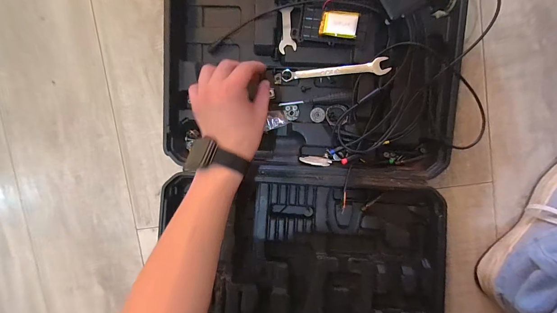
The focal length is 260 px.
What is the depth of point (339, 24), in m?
0.36
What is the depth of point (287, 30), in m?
0.39
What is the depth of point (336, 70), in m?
0.38
